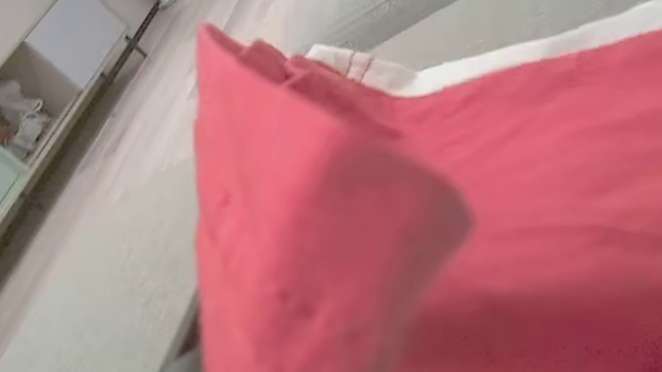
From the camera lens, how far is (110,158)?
2.156 meters

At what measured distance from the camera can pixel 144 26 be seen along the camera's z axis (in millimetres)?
3490

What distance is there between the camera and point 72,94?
8.383 ft

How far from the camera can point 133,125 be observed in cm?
223.7

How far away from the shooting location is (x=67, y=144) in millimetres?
2879

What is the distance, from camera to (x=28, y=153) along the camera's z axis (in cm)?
244.6

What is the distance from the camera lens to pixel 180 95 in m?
2.051

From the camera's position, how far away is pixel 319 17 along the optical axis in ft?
1.912

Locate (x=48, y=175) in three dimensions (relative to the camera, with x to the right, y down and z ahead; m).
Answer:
(-1.344, -0.052, 2.712)

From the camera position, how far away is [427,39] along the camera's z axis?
0.346m
